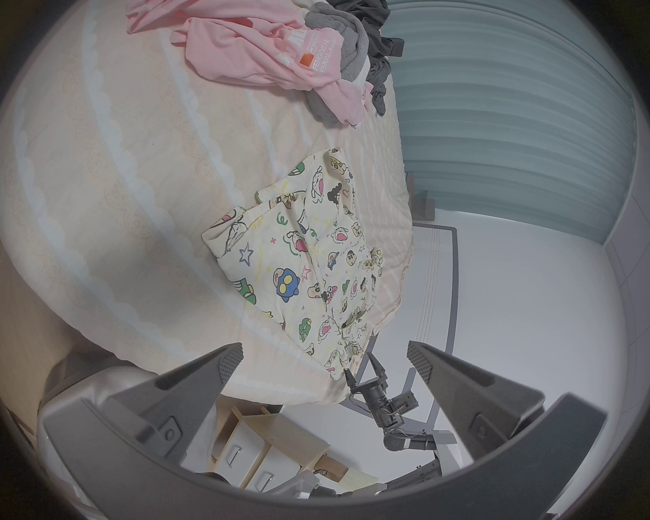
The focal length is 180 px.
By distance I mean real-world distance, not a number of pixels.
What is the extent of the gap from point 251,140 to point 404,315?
1079mm

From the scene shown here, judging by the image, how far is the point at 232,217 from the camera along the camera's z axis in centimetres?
16.3

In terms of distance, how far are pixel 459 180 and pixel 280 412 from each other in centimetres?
220.0

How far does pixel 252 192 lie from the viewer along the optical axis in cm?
18.7

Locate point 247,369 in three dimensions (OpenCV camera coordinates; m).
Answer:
(-0.108, 0.154, 0.211)

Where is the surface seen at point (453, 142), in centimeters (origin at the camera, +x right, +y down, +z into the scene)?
(99.8, -90.5, 99.7)

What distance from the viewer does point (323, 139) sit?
0.276m

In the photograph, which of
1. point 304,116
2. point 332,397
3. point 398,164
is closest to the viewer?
point 304,116

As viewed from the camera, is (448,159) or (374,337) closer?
(374,337)

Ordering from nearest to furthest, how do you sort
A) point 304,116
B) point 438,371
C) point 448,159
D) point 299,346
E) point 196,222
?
point 438,371 → point 196,222 → point 304,116 → point 299,346 → point 448,159

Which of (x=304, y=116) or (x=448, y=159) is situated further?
(x=448, y=159)

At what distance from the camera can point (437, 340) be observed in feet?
2.664

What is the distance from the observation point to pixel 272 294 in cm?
22.6

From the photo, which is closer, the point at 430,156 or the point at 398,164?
the point at 398,164

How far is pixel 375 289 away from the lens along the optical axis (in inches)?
25.00

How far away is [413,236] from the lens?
133.7 cm

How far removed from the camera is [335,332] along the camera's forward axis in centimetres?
40.6

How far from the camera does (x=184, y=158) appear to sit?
0.116m

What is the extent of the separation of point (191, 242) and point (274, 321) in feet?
0.535

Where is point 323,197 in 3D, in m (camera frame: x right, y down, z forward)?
(-0.002, -0.109, 0.297)

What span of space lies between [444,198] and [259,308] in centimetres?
188.3

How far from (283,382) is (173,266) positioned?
0.940 ft

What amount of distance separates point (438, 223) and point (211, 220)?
5.531 ft
